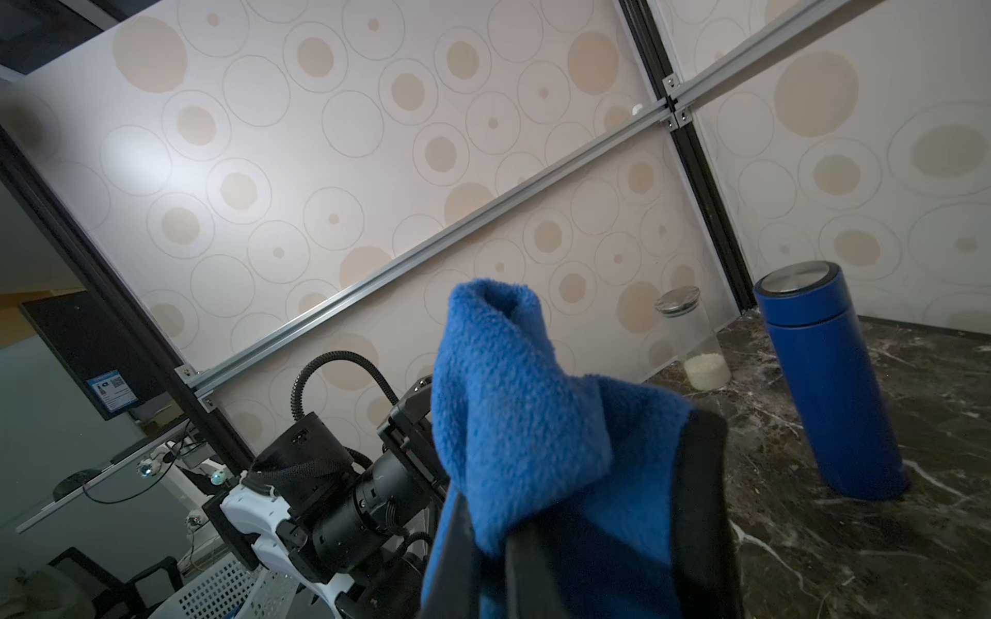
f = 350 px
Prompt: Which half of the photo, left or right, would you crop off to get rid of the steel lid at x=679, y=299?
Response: Right.

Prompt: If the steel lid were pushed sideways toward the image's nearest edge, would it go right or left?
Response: Right.

